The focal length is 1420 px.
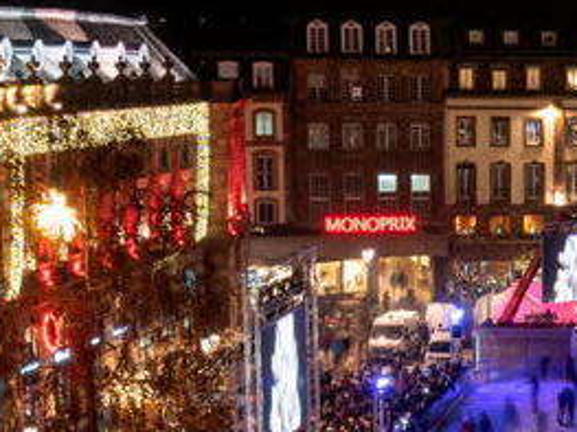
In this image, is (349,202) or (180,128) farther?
(349,202)

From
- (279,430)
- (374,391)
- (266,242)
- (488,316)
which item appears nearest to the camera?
(279,430)

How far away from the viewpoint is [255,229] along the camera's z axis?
67.3 meters

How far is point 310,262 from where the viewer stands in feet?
86.3

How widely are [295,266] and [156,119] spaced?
81.2 feet

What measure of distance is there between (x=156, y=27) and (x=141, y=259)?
53468 millimetres

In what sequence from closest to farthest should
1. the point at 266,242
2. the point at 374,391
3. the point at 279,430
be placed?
the point at 279,430 < the point at 374,391 < the point at 266,242

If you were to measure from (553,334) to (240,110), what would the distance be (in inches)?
929

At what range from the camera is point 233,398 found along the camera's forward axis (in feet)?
88.0

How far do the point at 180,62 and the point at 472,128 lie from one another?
1532 centimetres

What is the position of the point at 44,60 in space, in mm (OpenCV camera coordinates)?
(-7535, -4970, 46858)

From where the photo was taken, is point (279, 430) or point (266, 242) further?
point (266, 242)

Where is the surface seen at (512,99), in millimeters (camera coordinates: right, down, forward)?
(10637, -5546, 67065)

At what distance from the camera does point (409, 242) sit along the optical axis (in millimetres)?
66512

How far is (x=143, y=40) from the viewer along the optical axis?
57917mm

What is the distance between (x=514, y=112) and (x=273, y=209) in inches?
484

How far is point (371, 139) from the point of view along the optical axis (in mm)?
67416

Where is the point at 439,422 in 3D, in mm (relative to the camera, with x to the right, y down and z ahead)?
(4392, 5978, 41254)

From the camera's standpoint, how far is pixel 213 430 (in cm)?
1468

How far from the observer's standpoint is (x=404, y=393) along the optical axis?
4125 centimetres

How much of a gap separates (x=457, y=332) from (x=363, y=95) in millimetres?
17924

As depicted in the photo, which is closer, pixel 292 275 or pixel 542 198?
pixel 292 275

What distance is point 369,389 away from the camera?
40.4 metres
